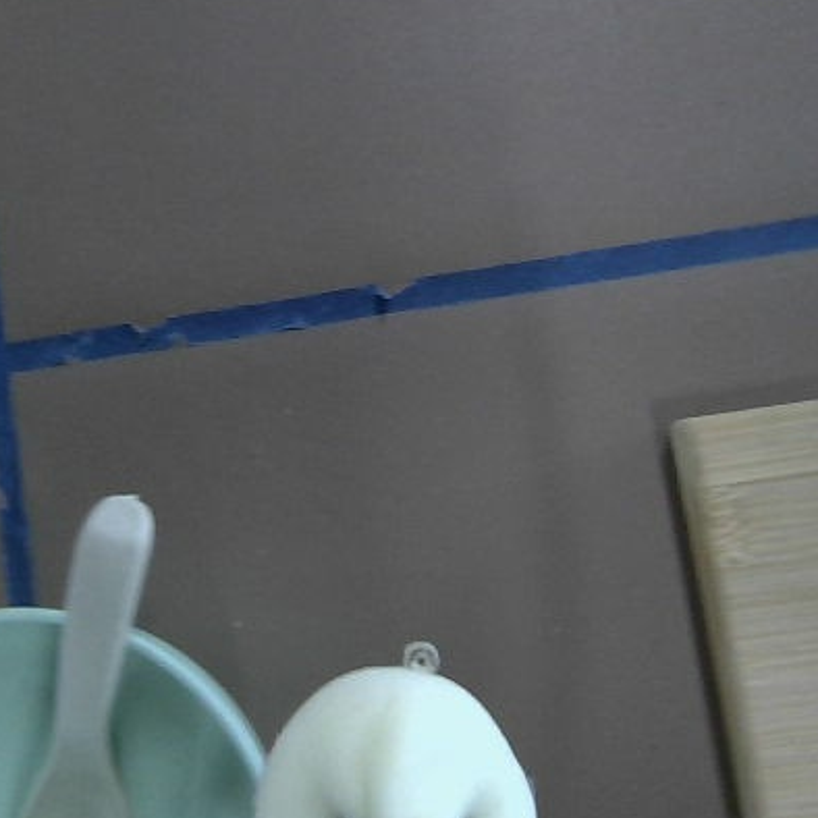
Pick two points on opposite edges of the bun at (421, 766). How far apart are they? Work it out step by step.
Real span ≈ 6.3 cm
Edges: (264, 766), (522, 766)
Span in the image = 522 - 264 = 258 px
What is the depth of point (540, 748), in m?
0.287
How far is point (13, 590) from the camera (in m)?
0.309
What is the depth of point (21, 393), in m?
0.313
